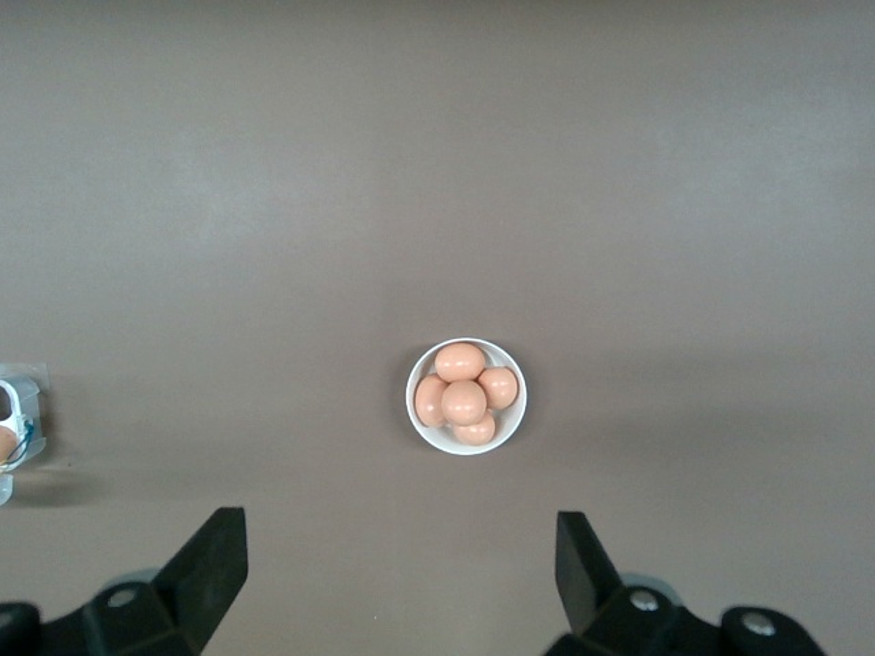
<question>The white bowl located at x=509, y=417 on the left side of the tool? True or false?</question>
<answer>false</answer>
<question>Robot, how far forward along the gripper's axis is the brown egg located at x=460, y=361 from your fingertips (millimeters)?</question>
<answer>approximately 355 mm</answer>
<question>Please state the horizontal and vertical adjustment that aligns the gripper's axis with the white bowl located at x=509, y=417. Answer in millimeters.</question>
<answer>right: 83 mm, down: 70 mm</answer>
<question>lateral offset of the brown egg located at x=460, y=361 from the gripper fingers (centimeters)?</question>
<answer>right: 3.3 cm</answer>
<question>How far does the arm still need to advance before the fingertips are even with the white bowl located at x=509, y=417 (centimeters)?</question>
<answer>approximately 36.2 cm</answer>
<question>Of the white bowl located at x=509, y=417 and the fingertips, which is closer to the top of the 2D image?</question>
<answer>the white bowl located at x=509, y=417</answer>
